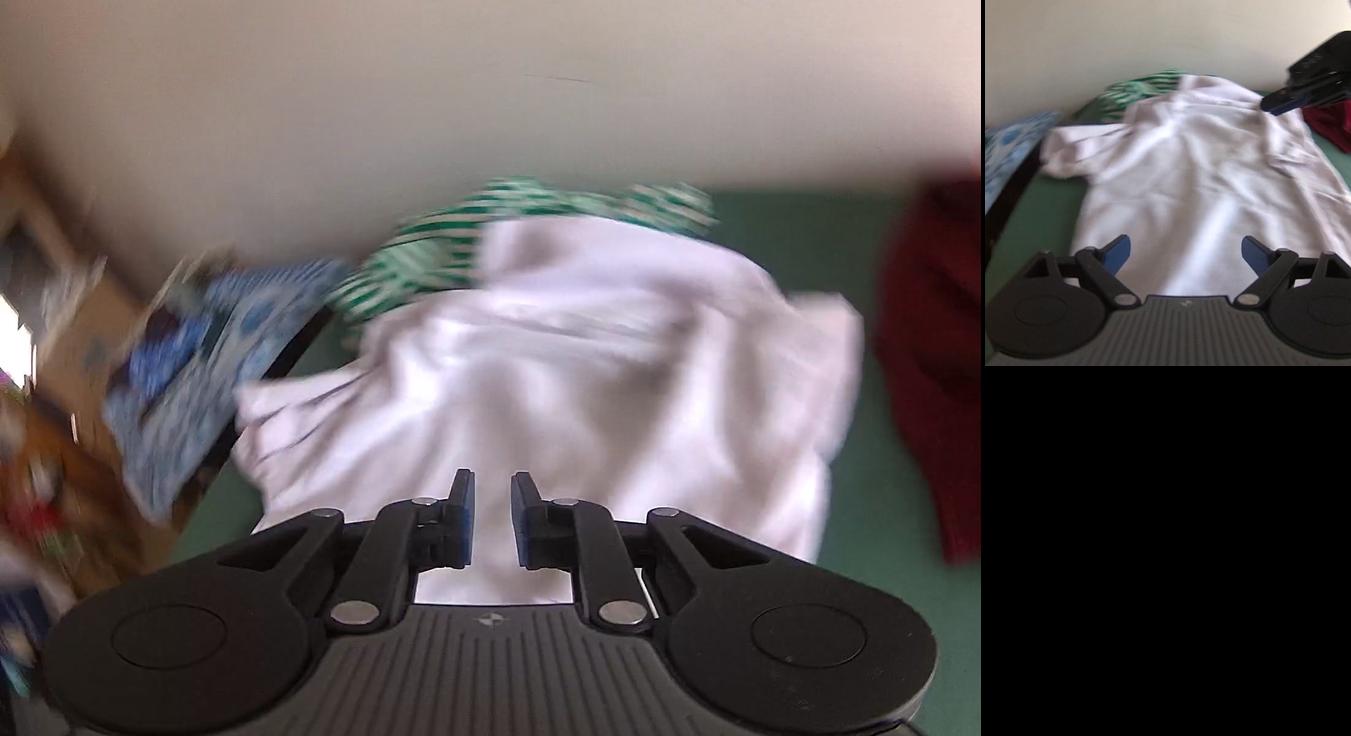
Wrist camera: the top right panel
> Tell me the distance from the camera to the dark red cloth at (1342, 126). Spell it out.
thirty-one centimetres
> please estimate depth for the green striped garment at (1139, 90)
Spell it out.
thirty-eight centimetres
> What's the depth to the spot at pixel (1045, 264)? Spell it out.
eight centimetres
> What's the range from the camera to the spot at pixel (1270, 226)? Spell it out.
nineteen centimetres
> Under 9.7 centimetres from the camera, the spot at pixel (1287, 178)?
no
> Would you say the spot at pixel (1231, 21) sits under 20 centimetres away from the camera?
no
> What's the distance between the dark red cloth at (1342, 126) and the spot at pixel (1311, 267)? Spell it out.
forty-one centimetres
> From where this photo was taken, how far away is the spot at pixel (1344, 241)? Spell it out.
sixteen centimetres
